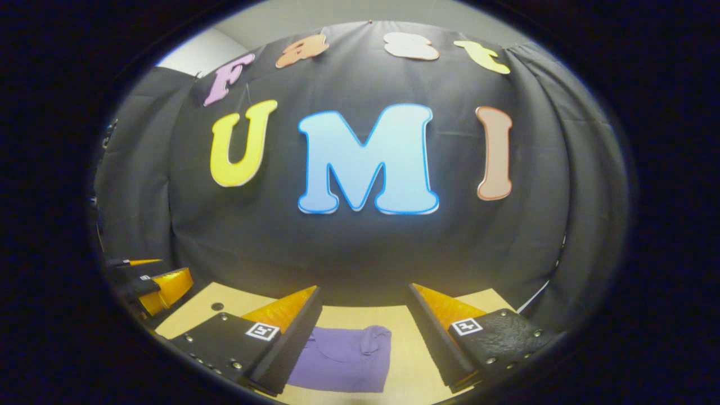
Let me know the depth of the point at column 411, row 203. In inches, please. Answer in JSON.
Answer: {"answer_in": 16.8}
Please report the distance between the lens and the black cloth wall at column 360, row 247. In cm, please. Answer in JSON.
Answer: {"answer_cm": 45.1}
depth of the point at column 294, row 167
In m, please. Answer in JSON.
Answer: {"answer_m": 0.433}
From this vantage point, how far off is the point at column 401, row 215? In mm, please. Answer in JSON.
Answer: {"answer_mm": 436}
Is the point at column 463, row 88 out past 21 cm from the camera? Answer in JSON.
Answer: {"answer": true}
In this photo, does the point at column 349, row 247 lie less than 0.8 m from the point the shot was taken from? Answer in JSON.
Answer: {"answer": true}
